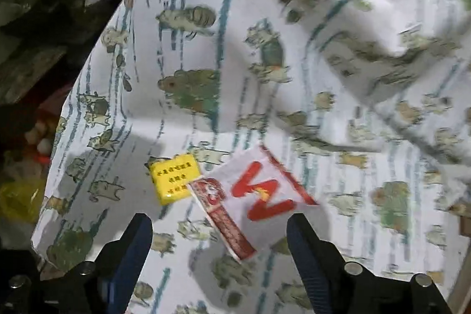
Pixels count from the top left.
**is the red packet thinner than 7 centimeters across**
no

